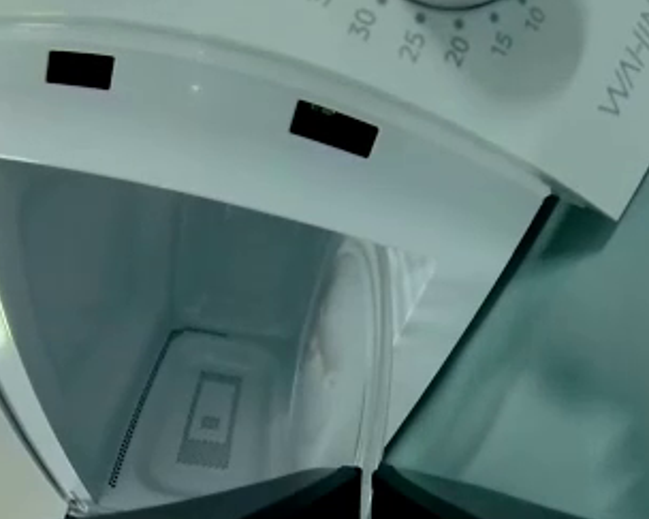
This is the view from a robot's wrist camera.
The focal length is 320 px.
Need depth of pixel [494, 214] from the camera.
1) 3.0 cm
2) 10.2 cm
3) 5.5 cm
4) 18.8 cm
2
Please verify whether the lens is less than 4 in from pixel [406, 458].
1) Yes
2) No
2
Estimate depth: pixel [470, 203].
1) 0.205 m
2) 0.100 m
2
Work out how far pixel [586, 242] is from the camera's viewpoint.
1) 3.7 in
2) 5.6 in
1
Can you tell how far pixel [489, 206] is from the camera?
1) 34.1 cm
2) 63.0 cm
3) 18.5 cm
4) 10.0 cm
4
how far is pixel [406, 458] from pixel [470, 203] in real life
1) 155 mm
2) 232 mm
1
